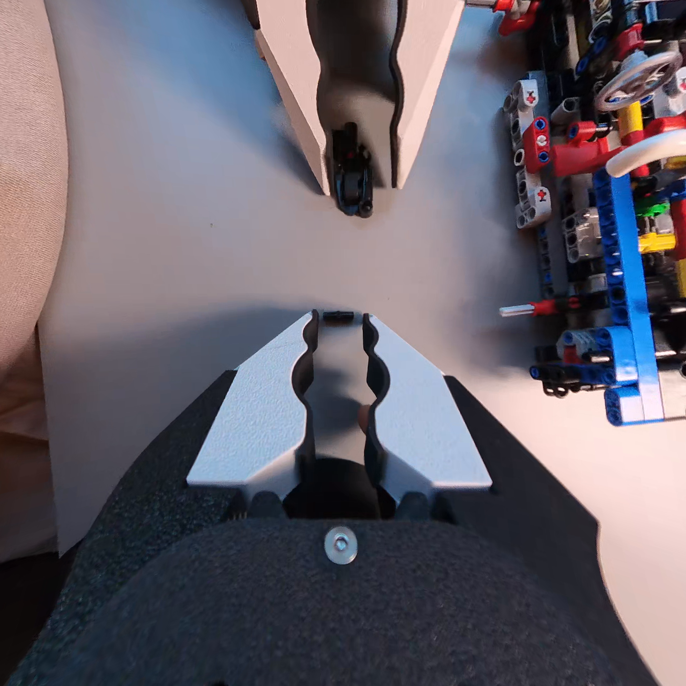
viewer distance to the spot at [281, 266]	0.16 meters
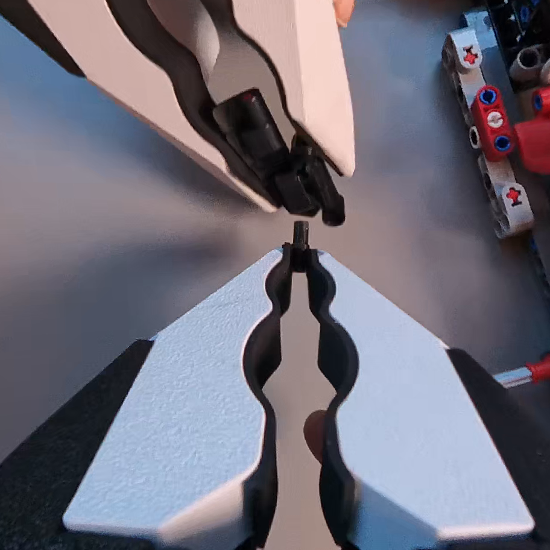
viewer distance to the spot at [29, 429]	0.19 meters
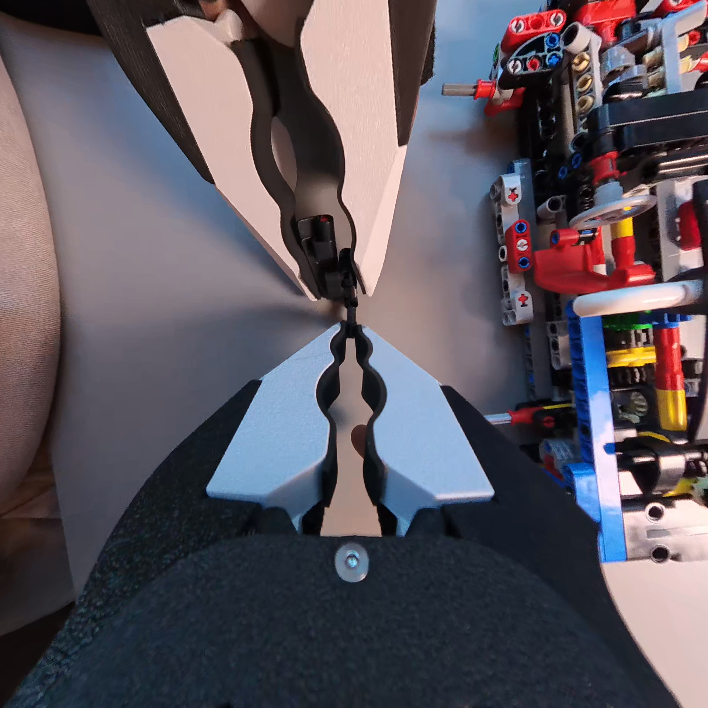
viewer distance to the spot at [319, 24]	0.08 meters
